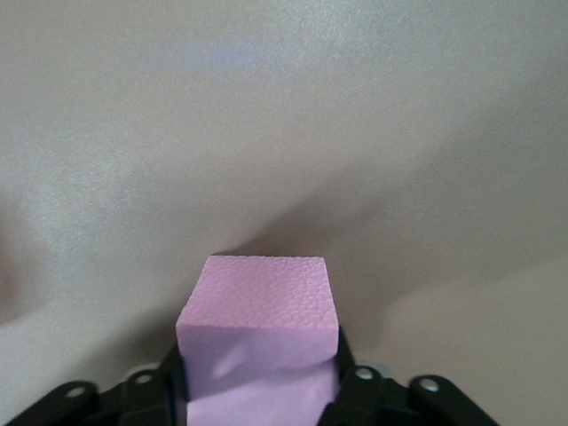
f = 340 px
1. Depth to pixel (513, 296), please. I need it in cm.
about 17.7 centimetres
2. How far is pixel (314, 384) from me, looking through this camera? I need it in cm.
about 12.7 centimetres
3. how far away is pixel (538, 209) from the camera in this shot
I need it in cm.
about 16.3 centimetres
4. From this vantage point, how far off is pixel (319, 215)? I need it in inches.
about 6.5 inches
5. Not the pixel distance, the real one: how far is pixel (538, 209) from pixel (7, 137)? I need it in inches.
about 9.9 inches
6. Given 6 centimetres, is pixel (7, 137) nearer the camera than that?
no
